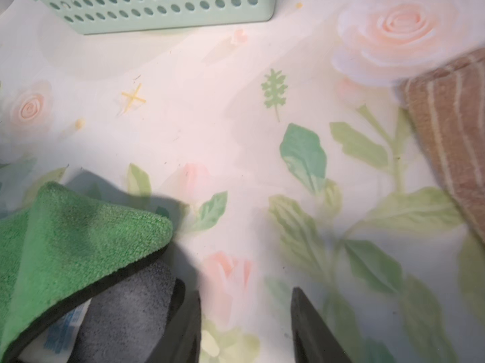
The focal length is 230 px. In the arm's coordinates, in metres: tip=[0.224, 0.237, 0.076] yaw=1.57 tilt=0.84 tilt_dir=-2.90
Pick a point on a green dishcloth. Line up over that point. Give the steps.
Green dishcloth: at (0, 279)
Going straight down, the gripper lands at: (263, 281)
Offset right in the picture ≈ -0.203 m
Offset up in the picture ≈ -0.003 m
Picture right, in the arm's axes = (cos(yaw), sin(yaw)) = (cos(1.57), sin(1.57)) = (0.001, 1.000)
Picture up, in the arm's axes = (-sin(yaw), cos(yaw)) = (-1.000, 0.001)
Move = offset right × picture right + offset up × picture up = -0.203 × (0.001, 1.000) + (-0.003) × (-1.000, 0.001) = (0.003, -0.203) m
Target = tip + move = (0.224, 0.237) + (0.003, -0.203) = (0.227, 0.034) m
Length of the move = √(0.003² + (-0.203)²) = 0.203 m
Lined up already (within 0.02 m)? 0.203 ≥ 0.02, so no
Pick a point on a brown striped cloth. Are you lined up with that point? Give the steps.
Brown striped cloth: at (484, 105)
Going straight down, the gripper lands at: (263, 281)
Offset right in the picture ≈ 0.136 m
Offset up in the picture ≈ 0.094 m
Picture right, in the arm's axes = (cos(yaw), sin(yaw)) = (cos(1.57), sin(1.57)) = (0.001, 1.000)
Picture up, in the arm's axes = (-sin(yaw), cos(yaw)) = (-1.000, 0.001)
Move = offset right × picture right + offset up × picture up = 0.136 × (0.001, 1.000) + 0.094 × (-1.000, 0.001) = (-0.094, 0.136) m
Target = tip + move = (0.224, 0.237) + (-0.094, 0.136) = (0.130, 0.373) m
Length of the move = √((-0.094)² + 0.136²) = 0.165 m
Lined up (within 0.02 m)? 0.165 ≥ 0.02, so no
